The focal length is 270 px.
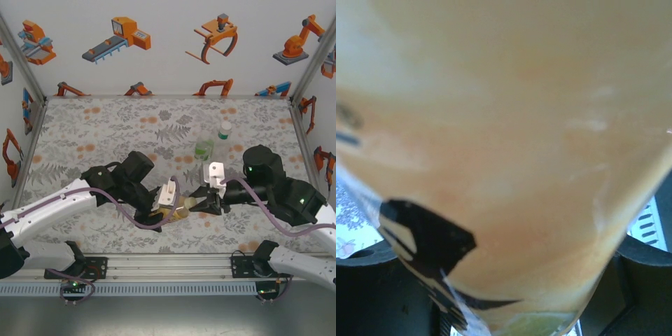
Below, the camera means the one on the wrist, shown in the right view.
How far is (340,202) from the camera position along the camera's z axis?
11.48 inches

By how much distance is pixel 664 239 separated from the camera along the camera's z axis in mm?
327

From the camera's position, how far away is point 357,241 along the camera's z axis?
11.51 inches

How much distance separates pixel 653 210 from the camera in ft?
1.071
